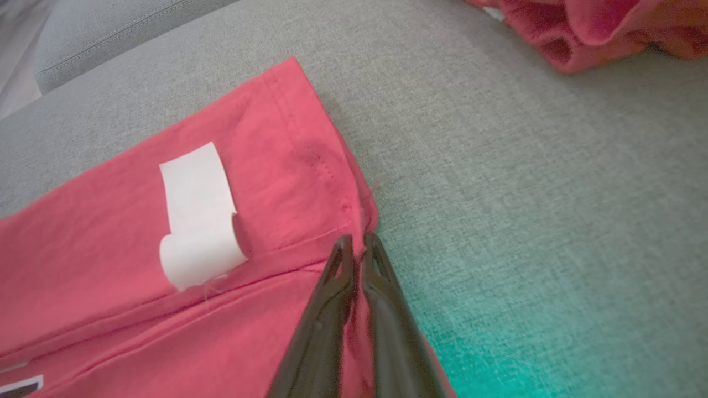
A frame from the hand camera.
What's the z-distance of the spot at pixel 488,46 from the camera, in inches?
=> 5.4
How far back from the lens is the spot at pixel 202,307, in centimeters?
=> 10.1
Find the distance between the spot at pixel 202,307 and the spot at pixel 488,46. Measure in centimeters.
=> 18.0
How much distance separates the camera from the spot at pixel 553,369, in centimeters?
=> 8.0
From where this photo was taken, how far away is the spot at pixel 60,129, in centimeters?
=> 17.8
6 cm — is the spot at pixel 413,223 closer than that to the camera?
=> No
